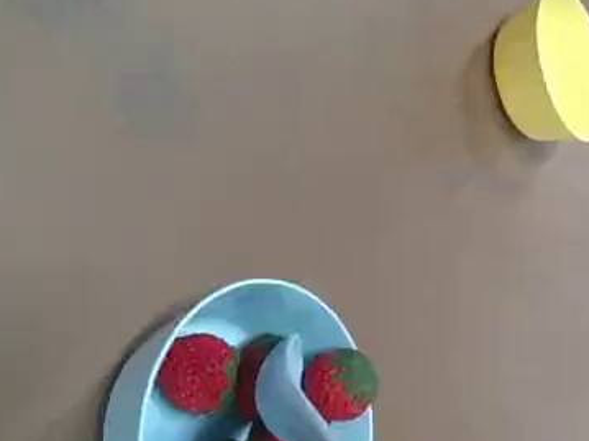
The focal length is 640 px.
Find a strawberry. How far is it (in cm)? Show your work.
Location: (199, 371)
Opposite edges: (181, 411), (213, 337)
Apparent span = √((213 - 181)² + (411 - 337)²) = 81 px
Actual span ≈ 3.2 cm
Distance = focal length · actual span / apparent span = 640 · 3.2 / 81 = 25.3 cm
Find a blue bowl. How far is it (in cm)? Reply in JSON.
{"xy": [140, 417], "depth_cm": 21.4}
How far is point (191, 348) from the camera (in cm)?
25.0
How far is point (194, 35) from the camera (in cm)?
29.1
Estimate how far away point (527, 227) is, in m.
0.506
